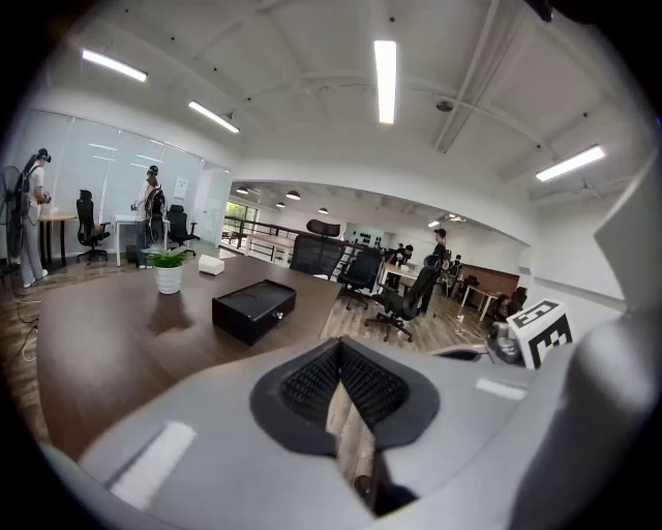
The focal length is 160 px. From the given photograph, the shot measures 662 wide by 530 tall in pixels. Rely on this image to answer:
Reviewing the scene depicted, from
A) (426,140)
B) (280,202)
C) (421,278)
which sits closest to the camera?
(421,278)

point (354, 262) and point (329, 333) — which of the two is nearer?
point (329, 333)

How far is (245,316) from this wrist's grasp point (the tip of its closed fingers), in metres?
0.32

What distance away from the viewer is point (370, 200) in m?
4.30

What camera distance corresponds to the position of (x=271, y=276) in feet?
2.73

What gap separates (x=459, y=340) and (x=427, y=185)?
9.434ft

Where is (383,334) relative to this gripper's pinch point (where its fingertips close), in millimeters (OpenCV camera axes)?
(629, 868, 1763)

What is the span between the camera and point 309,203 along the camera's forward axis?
15.507 ft

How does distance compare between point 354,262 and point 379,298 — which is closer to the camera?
point 379,298

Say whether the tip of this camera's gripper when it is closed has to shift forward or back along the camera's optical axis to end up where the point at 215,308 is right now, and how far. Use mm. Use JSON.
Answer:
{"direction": "forward", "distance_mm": 234}

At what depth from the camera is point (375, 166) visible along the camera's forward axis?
9.041 ft

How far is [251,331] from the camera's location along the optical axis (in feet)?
1.08

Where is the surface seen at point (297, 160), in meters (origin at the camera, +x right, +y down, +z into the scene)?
(-0.841, -2.361, 3.130)

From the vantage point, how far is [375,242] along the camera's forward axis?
14.565ft

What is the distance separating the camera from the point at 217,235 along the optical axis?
3829 mm

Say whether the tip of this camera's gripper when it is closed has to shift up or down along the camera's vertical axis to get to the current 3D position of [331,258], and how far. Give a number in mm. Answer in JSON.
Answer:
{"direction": "up", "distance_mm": 109}

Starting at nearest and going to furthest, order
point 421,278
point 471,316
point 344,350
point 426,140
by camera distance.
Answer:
1. point 344,350
2. point 421,278
3. point 426,140
4. point 471,316

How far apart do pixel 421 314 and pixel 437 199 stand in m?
2.31

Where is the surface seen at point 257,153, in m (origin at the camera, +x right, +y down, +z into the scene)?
(-2.042, -2.928, 3.367)

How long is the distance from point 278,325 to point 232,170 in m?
5.05

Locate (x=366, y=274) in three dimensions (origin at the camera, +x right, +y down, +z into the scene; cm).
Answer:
(60.5, 20.0, 285.8)

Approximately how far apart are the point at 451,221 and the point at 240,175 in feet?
20.44

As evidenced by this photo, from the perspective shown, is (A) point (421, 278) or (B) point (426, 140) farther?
(B) point (426, 140)

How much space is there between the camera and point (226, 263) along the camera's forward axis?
0.83 meters

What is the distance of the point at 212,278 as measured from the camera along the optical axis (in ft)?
1.94

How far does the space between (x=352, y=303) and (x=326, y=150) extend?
3199mm

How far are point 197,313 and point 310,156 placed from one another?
3.69 meters
